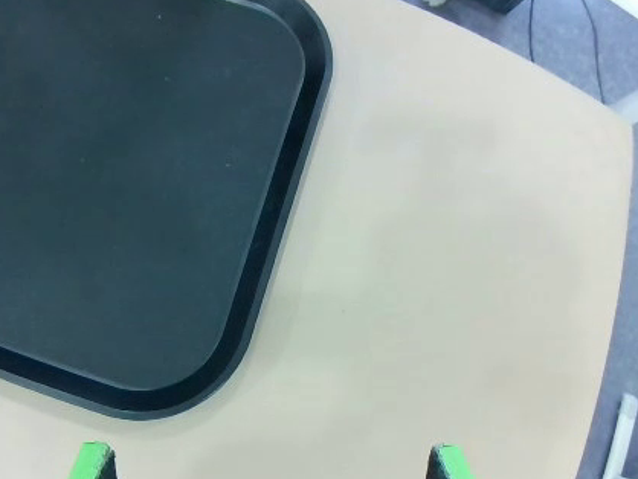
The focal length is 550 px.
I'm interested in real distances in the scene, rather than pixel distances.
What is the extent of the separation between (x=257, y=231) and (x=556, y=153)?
216mm

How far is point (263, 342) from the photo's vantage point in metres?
0.292

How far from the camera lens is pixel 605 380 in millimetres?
1276

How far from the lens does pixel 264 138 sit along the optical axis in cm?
31.0

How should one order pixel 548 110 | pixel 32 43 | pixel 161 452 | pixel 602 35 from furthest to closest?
pixel 602 35 → pixel 548 110 → pixel 32 43 → pixel 161 452

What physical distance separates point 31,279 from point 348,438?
0.195 meters

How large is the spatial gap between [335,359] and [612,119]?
28.3 centimetres

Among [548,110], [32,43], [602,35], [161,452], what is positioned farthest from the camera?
[602,35]

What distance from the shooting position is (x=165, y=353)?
0.907 feet

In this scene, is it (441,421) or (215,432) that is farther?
(441,421)

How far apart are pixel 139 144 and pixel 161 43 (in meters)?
0.066

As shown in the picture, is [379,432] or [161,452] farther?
[379,432]

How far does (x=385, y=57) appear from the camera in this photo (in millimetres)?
340

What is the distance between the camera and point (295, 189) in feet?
0.974

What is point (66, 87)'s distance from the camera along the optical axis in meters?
0.290

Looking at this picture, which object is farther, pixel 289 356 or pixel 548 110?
pixel 548 110

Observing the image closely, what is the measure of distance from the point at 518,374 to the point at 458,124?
162 mm

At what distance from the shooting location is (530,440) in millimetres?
319

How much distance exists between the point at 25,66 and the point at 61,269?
0.418 ft

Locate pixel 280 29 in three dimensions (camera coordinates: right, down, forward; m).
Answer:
(-0.022, -0.130, 0.324)

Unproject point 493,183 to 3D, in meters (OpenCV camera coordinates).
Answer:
(0.112, -0.037, 0.342)

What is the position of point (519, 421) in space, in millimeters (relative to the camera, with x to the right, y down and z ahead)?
(128, 112, 319)

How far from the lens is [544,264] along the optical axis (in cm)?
34.1
